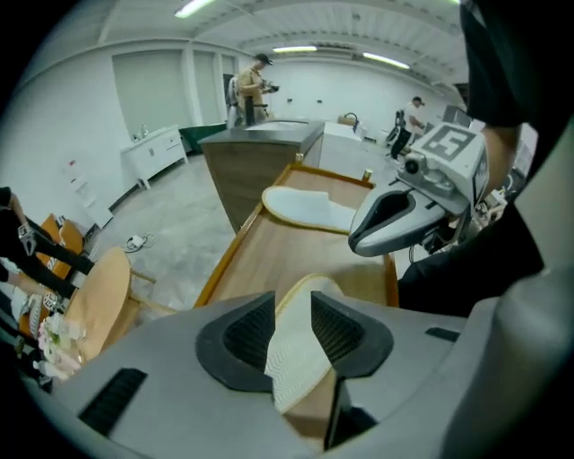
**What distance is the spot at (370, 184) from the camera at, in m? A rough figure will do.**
0.39

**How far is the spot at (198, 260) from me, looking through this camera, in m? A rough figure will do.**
0.90

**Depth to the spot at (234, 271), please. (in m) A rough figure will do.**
0.20

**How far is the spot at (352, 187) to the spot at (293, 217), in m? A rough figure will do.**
0.24

